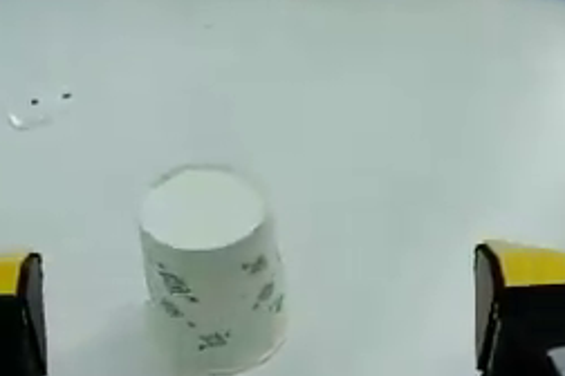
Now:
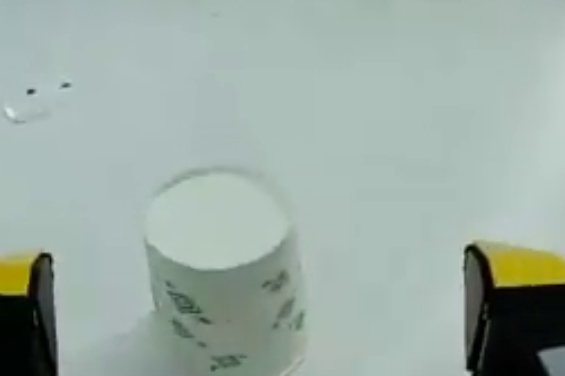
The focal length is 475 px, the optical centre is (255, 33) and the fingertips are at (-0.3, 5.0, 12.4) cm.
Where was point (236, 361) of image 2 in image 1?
[221, 340]
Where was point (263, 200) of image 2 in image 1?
[245, 192]
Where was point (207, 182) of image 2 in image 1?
[196, 176]
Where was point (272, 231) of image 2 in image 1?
[250, 217]
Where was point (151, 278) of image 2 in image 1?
[145, 264]
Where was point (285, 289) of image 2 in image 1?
[264, 273]
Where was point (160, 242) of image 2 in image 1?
[153, 227]
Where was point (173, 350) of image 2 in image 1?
[165, 331]
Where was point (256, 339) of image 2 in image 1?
[239, 319]
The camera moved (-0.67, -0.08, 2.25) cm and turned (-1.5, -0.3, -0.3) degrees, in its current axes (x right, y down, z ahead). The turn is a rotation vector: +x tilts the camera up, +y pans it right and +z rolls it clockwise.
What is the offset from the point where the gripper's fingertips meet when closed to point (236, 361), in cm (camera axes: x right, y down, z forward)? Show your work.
Same point in image 1: (221, 340)
Lens distortion: too large to triangulate
Estimated depth: about 15.0 cm
Right of the camera: about -0.7 cm
Down from the camera: about 12.6 cm
From the fingertips = (right, down, depth) - fingertips = (-0.7, 12.6, 15.0) - (-0.3, 5.0, 12.4) = (-0.4, 7.6, 2.6) cm
If I closed now, would that point be between the fingertips? no
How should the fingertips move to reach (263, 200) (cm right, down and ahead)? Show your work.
Same point in image 1: (245, 192)
Lens distortion: small
With the camera's turn undone = (245, 192) rotated by (1.5, 0.3, 0.3) degrees = (247, 178)
Parallax in y = 178 - 200 = -22 px
Pixels from centre = 178 - 33 = 145 px
Depth = (focal length * move down - pixels from centre * move ahead) / parallax = (475 * (-0.08) - 145 * 2.25) / (-22) = (-38 - 326.25) / (-22) = -364.25 / (-22) = 16.6 cm
Right of the camera: about 0.3 cm
Down from the camera: about 6.1 cm
From the fingertips = (right, down, depth) - fingertips = (0.3, 6.1, 16.6) - (-0.3, 5.0, 12.4) = (0.6, 1.1, 4.2) cm
If I closed now, would that point be between the fingertips? no
